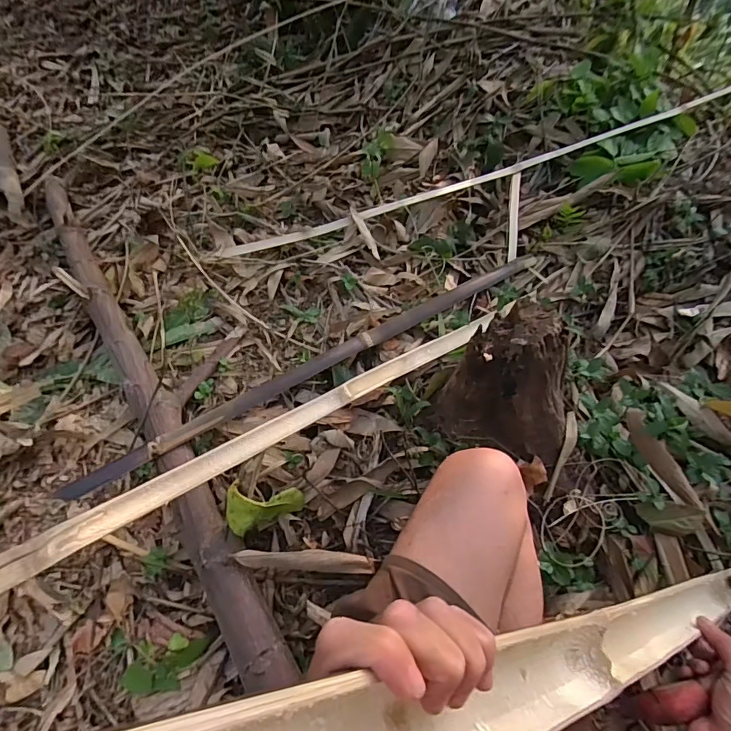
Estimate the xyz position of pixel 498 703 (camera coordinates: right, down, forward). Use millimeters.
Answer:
(73, 185, 252)

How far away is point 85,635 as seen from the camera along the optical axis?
0.658 m

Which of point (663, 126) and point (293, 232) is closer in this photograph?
point (293, 232)

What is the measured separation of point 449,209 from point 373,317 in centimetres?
42.7

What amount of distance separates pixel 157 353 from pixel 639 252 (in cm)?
105.7

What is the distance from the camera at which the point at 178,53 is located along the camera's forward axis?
1.715m

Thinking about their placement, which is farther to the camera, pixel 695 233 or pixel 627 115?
pixel 627 115

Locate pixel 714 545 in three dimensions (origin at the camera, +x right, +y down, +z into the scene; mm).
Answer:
(515, 265, 683)

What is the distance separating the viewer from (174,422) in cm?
79.3

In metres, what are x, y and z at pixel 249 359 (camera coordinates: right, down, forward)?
(-0.231, -0.011, 0.921)

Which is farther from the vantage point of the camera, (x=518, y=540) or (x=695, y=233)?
(x=695, y=233)

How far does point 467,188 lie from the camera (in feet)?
3.897

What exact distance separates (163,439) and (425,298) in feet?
1.933

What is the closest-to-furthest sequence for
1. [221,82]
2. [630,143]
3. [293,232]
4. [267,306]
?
[267,306] < [293,232] < [630,143] < [221,82]

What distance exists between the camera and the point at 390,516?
2.337 feet

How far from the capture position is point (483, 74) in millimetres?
1413

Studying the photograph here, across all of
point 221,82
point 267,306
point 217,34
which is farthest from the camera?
point 217,34

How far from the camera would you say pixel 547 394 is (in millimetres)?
647

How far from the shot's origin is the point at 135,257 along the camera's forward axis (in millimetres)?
1100

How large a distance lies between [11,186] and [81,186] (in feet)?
0.560

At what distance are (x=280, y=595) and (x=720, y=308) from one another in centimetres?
97.8

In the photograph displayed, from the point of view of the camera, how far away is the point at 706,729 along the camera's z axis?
0.421 meters

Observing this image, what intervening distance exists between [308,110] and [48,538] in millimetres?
1332
